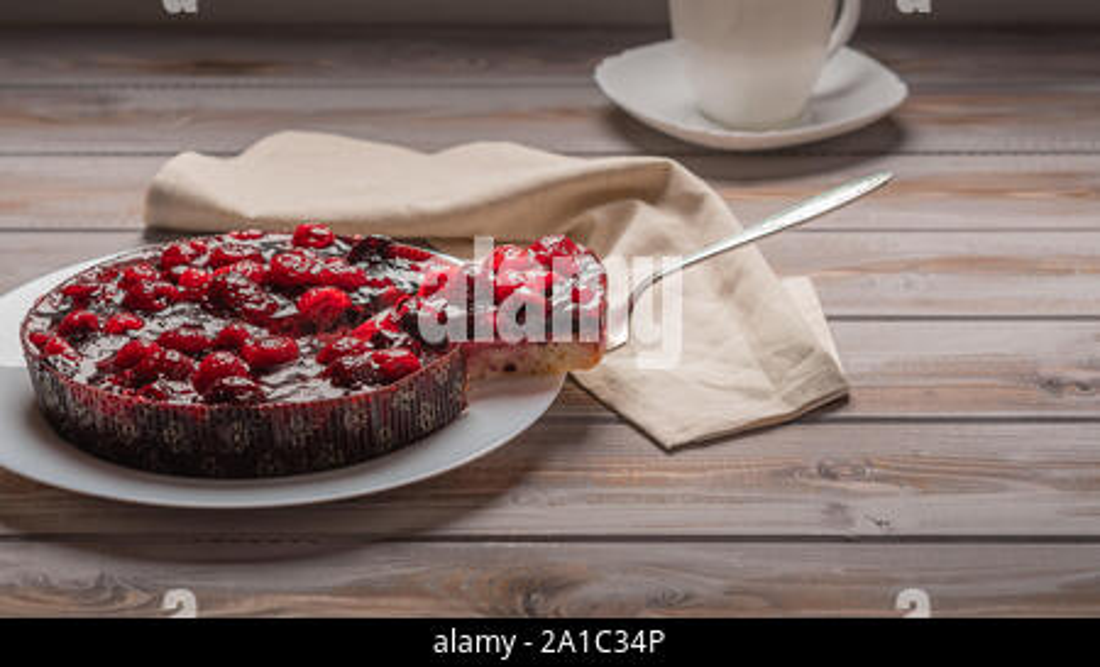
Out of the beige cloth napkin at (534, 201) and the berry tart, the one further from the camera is the beige cloth napkin.
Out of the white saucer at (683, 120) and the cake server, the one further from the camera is the white saucer.
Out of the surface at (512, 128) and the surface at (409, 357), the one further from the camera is the surface at (512, 128).
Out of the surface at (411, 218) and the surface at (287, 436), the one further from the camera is the surface at (411, 218).
